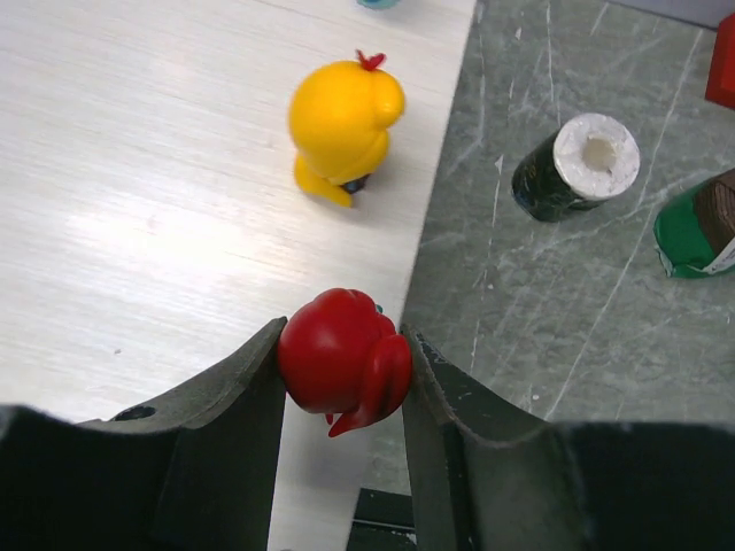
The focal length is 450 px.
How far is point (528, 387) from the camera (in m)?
0.54
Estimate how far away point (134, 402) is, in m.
0.16
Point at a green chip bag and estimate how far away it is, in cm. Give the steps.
Pixel: (695, 224)
Opposite edges: (694, 187), (694, 278)
Size in the image = 278 − 187 = 91 px
Physical size ≈ 11.5 cm
Depth = focal length × physical size / size in the image = 450 × 11.5 / 91 = 56.9 cm
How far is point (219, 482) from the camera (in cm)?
7.1
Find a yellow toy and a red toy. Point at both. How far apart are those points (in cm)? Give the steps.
Yellow toy: pixel (346, 106), depth ≈ 13.6 cm
Red toy: pixel (342, 356), depth ≈ 11.1 cm
Offset across the image ≈ 7.2 cm
Depth offset = 13.6 − 11.1 = 2.5 cm
Total distance = √(offset across the image² + depth offset²) = √(7.2² + 2.5²) = 7.6 cm
